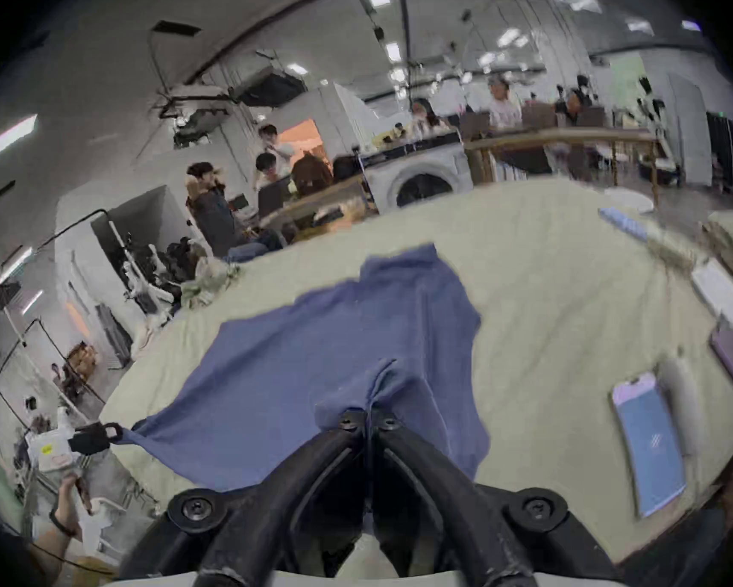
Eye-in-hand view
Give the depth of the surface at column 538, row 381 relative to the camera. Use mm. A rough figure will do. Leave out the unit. 194
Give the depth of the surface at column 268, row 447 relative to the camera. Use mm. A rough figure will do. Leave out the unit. 237
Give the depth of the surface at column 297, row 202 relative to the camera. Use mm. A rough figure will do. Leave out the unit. 1494
